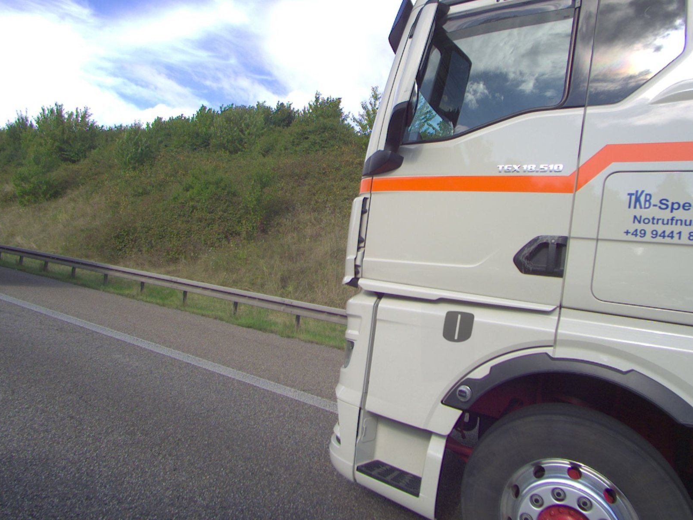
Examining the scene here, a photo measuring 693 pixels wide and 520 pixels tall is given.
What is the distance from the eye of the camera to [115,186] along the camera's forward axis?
32.4 metres

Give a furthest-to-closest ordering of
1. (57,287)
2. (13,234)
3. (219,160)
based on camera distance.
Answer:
(219,160), (13,234), (57,287)

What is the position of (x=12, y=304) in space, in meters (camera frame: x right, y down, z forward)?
(-6.62, 0.86, 8.45)

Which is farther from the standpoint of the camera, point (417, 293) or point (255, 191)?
point (255, 191)

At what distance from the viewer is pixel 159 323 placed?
8.49 metres

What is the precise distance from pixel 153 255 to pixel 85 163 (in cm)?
2435

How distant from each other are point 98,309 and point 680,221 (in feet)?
33.2

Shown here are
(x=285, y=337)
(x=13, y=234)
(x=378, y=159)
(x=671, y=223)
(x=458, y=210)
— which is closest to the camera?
(x=671, y=223)

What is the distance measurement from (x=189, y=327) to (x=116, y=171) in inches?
1190

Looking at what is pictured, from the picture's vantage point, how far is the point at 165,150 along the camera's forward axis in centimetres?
3351

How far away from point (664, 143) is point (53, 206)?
35.5 metres

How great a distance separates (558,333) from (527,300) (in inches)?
8.3

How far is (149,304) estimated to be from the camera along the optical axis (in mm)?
11160

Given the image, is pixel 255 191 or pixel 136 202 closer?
pixel 255 191

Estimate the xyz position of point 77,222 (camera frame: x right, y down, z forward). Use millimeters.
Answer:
(-16458, -2196, 26264)

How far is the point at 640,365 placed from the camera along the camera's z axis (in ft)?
5.96

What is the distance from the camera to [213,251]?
16.5 meters

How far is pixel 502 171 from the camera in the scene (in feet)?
7.27

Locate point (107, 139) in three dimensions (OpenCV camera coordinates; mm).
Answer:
(-25384, -12293, 45826)

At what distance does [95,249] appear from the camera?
21.1 m

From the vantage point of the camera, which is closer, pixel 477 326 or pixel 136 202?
pixel 477 326

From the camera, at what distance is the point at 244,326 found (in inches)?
388

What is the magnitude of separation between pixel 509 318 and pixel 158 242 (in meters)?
19.2
